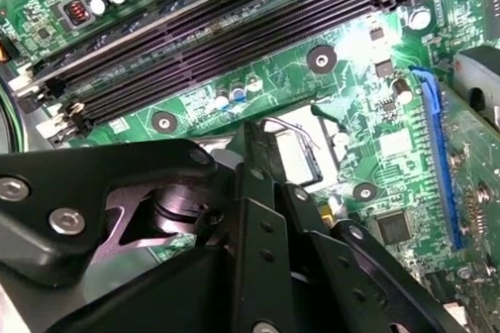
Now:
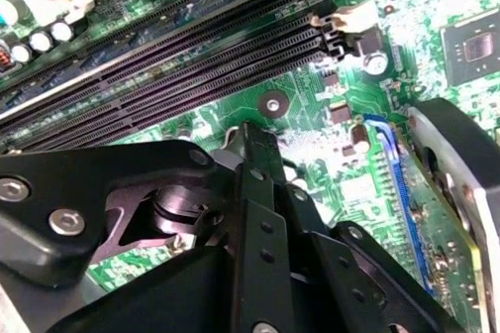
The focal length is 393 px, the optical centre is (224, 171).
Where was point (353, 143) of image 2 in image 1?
[395, 96]
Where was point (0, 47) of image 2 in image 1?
[77, 1]
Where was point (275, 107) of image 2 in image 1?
[323, 63]
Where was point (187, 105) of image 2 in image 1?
[244, 59]
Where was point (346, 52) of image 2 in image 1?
[398, 2]
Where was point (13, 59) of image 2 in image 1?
[88, 13]
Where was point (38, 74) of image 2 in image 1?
[107, 29]
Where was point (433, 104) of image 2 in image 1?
[477, 50]
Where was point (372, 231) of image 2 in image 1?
[406, 186]
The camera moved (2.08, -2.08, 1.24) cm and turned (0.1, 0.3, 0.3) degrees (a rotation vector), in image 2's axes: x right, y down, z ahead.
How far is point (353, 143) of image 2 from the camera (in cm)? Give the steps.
In image 1: (395, 96)
Lens distortion: small
Corrected for the turn = (395, 96) rotated by (-0.1, -0.3, -0.3) degrees = (392, 96)
Disparity in y = 96 - 143 = -47 px
Pixels from centre = 96 - 171 = -75 px
Depth = (focal length * move down - pixels from centre * move ahead) / disparity = (393 * (-2.08) - (-75) * 1.24) / (-47) = (-817.44 - (-93)) / (-47) = -724.44 / (-47) = 15.4 cm
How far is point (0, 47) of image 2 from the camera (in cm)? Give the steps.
In image 1: (77, 1)
Lens distortion: small
Corrected for the turn = (77, 1) rotated by (-0.1, -0.3, -0.3) degrees = (74, 2)
Disparity in x = 74 - 0 = 74 px
Pixels from centre = 74 - 224 = -150 px
Depth = (focal length * move right - pixels from centre * move ahead) / disparity = (393 * 2.08 - (-150) * 1.24) / 74 = (817.44 - (-186)) / 74 = 1003.44 / 74 = 13.6 cm
